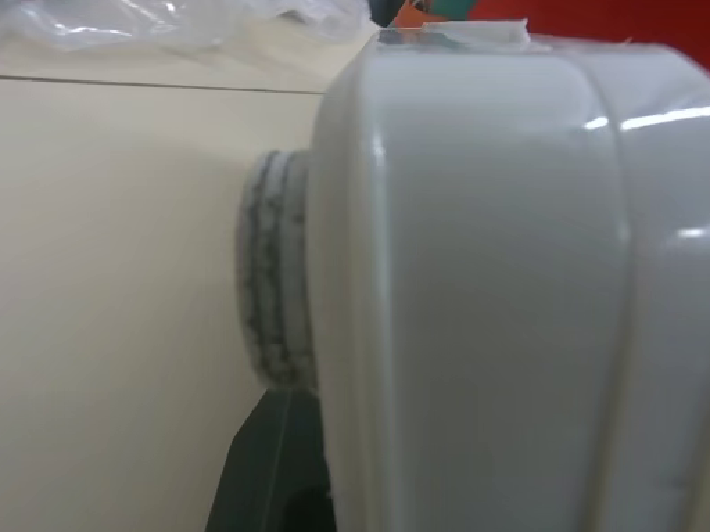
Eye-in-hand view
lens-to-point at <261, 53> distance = 462 millimetres
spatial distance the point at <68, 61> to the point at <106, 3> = 64 millimetres
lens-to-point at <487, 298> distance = 53 millimetres
